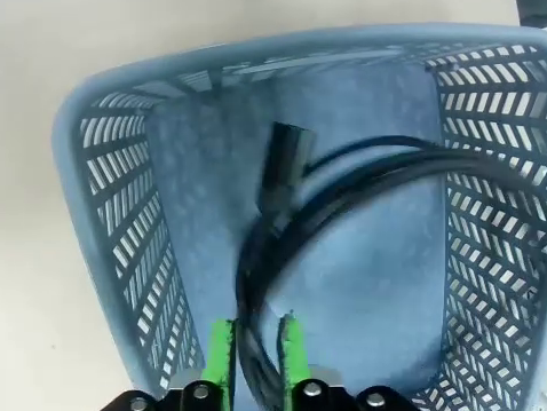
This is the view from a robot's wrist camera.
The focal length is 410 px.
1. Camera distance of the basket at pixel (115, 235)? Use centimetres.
16.5
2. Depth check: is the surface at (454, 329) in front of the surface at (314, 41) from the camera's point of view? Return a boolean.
False
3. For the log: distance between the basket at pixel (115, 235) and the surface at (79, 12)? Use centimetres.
16.3
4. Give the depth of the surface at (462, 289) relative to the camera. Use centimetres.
28.5
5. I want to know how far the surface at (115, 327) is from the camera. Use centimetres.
15.4
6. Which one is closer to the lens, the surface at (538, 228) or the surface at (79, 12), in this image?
surface at (538, 228)
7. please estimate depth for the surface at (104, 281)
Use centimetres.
14.9
